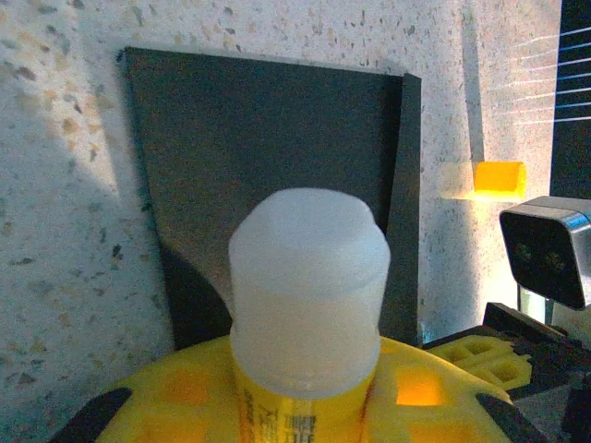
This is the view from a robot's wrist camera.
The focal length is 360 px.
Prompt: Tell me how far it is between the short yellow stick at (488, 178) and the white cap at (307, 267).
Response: That's roughly 221 mm.

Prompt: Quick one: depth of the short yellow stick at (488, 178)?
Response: That's 228 mm.

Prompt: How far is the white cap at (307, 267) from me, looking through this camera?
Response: It's roughly 46 mm from the lens.

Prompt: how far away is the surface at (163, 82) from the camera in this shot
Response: The surface at (163, 82) sits about 75 mm away.

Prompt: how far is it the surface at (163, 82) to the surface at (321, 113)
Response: ~52 mm

